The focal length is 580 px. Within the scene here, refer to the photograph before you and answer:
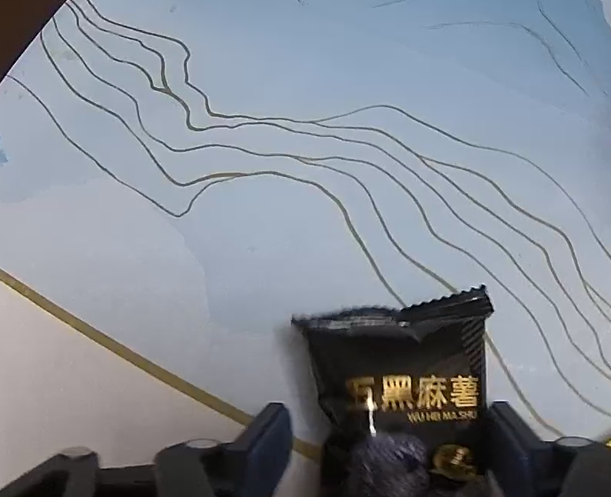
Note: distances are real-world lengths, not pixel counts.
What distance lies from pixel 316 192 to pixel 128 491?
0.123 meters

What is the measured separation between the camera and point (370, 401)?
14.1 centimetres

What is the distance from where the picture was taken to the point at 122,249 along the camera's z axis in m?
0.194

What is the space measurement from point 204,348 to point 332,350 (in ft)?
0.160

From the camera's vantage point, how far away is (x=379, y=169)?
191mm

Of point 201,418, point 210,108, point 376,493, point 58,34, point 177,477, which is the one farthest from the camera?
point 58,34

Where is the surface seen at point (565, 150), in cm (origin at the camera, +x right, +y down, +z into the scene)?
(9.0, -3.6, 18.5)

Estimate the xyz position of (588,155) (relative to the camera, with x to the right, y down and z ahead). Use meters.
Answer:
(0.099, -0.034, 0.183)

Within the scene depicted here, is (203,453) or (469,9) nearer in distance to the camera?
(203,453)

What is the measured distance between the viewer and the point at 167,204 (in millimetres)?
198

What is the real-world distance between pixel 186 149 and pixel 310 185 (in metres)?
0.049

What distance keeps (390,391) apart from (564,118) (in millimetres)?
121

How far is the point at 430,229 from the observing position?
0.596ft

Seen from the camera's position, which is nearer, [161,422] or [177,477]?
[177,477]

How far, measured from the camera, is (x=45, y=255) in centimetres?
19.8

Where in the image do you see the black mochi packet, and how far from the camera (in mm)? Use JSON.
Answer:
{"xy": [401, 428], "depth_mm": 137}

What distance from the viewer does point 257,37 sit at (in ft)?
0.718

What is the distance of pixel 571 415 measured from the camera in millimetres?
155
